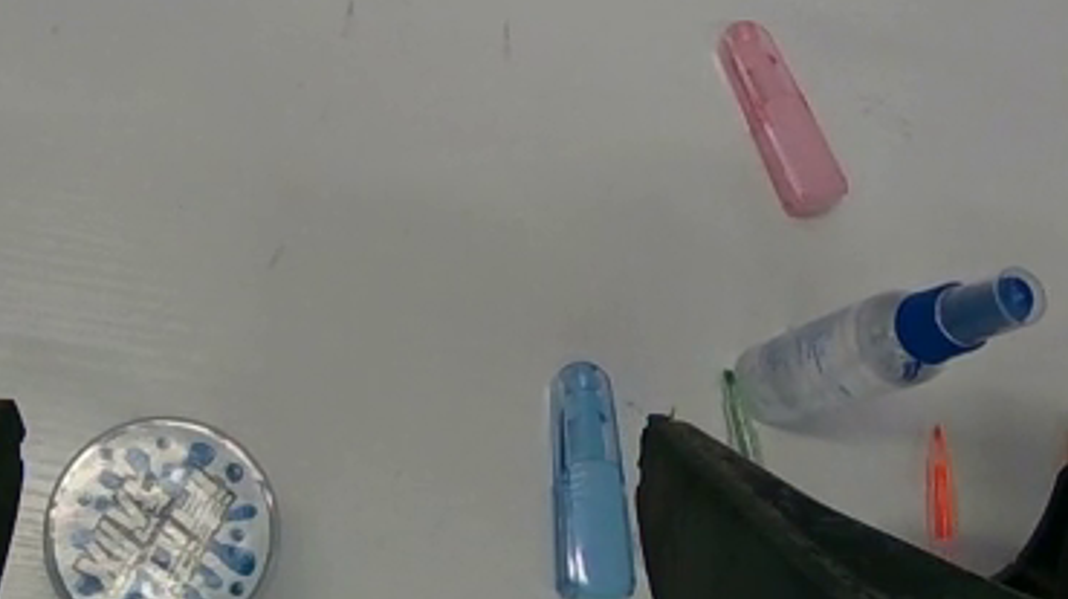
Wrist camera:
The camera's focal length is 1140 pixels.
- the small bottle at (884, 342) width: 0.029 metres.
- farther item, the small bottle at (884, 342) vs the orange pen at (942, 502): The orange pen.
